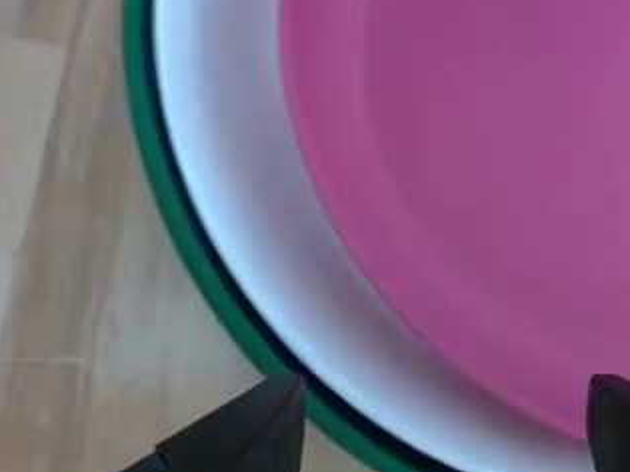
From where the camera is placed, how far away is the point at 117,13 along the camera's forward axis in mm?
192

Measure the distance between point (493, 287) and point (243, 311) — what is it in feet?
0.206

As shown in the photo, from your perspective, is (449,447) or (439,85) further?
(439,85)

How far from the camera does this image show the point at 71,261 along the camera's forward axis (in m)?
0.174

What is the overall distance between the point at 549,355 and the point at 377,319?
0.043m

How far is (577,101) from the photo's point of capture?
0.181 m

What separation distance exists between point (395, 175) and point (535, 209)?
38 mm

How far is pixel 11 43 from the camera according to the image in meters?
0.187

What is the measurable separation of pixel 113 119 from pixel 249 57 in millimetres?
42

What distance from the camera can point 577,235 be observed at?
0.167 meters

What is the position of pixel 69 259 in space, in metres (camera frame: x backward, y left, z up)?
(-0.174, 0.063, -0.006)

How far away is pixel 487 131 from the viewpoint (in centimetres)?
17.6

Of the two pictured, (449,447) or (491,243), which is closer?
(449,447)

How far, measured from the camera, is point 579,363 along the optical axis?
15.0 cm

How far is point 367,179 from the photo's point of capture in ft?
0.538

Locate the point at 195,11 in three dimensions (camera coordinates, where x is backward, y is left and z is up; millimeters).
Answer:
(-167, 29, 54)

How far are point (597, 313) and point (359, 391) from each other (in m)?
0.066

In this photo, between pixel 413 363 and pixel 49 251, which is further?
pixel 49 251

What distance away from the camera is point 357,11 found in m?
0.177

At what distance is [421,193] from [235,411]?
0.096 meters

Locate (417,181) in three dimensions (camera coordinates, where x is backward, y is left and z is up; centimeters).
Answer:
(-16.9, -2.7, 1.4)
